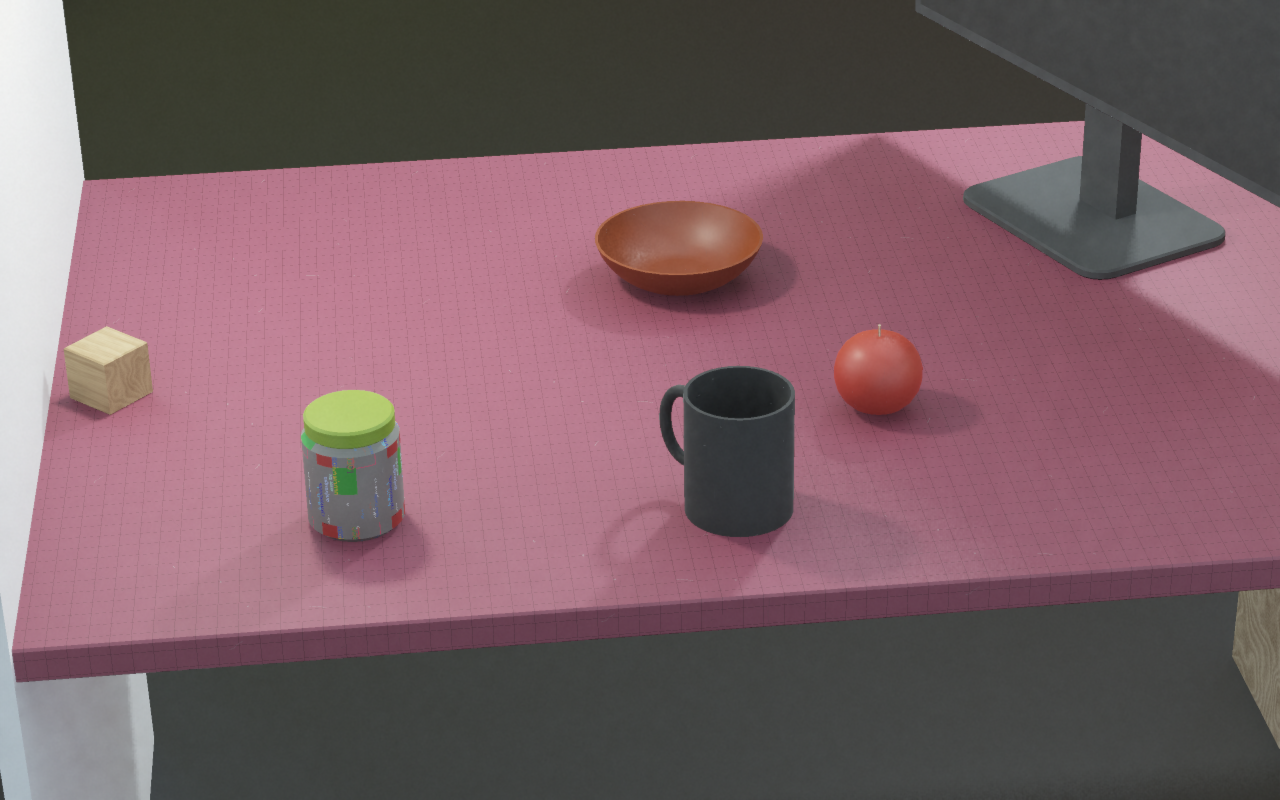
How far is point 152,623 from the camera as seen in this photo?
6.989 ft

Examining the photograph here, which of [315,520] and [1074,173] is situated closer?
[315,520]

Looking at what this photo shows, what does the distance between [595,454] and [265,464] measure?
10.75 inches

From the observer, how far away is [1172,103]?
254.9cm

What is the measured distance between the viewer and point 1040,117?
4.642m

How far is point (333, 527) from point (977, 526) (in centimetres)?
50.8

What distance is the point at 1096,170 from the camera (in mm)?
2692

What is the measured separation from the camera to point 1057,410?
2.390m

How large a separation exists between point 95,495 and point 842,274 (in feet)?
2.412

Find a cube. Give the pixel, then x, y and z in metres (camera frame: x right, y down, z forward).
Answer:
[108, 370], at (-0.451, -0.025, 2.391)

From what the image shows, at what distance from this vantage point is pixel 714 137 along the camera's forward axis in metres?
4.594

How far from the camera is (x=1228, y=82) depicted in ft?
8.113

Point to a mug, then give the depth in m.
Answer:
(735, 449), 2.184 m

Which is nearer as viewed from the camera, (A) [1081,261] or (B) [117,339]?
(B) [117,339]

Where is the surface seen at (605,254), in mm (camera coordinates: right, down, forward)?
(-31, -132, 2567)

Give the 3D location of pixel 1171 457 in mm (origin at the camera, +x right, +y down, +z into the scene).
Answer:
(437, 47, 2319)

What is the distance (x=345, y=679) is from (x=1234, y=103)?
51.77 inches

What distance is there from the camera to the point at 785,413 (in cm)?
218.8

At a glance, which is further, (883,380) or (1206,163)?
(1206,163)
